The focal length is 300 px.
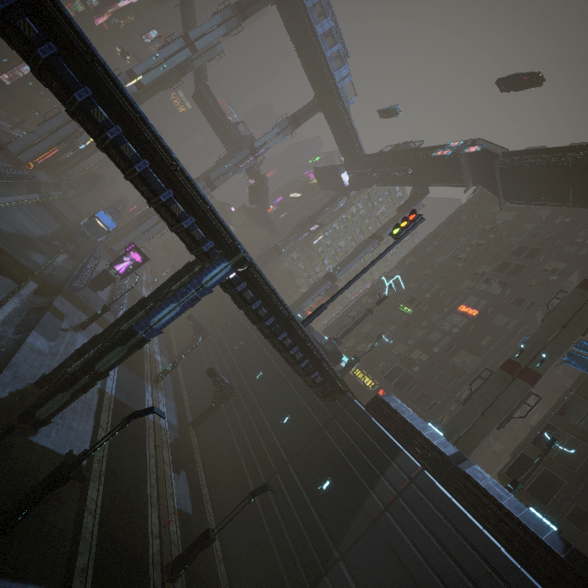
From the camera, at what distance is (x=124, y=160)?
11.8 metres

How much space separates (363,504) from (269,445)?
25.3ft

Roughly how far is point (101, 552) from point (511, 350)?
35.7 metres

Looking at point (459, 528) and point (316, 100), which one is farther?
point (316, 100)

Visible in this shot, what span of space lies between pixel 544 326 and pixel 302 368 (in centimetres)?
1811

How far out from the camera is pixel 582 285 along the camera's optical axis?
2230cm

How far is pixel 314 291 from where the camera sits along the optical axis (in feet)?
132

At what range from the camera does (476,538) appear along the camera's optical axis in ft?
41.2

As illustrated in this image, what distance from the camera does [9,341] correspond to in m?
16.5

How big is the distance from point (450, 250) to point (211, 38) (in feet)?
147

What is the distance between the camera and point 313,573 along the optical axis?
1453 cm

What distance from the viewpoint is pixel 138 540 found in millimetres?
13423

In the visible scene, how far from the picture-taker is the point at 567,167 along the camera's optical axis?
24.9 m

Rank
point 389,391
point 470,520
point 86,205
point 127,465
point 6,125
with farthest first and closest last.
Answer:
point 86,205, point 6,125, point 389,391, point 127,465, point 470,520

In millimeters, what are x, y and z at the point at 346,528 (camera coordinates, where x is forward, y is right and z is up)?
(15365, 2722, -12149)

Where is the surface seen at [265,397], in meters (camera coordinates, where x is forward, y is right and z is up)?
(24.92, -2.37, -8.70)

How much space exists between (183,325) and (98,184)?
148 ft

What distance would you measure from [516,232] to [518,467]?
30.2 m

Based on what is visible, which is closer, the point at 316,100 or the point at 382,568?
the point at 382,568

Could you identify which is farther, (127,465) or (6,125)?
(6,125)

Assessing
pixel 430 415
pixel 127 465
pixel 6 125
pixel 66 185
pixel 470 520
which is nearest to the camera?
pixel 470 520

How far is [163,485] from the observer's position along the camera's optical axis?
17.5 meters

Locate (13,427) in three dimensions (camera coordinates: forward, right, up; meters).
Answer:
(10.85, -10.22, -4.86)
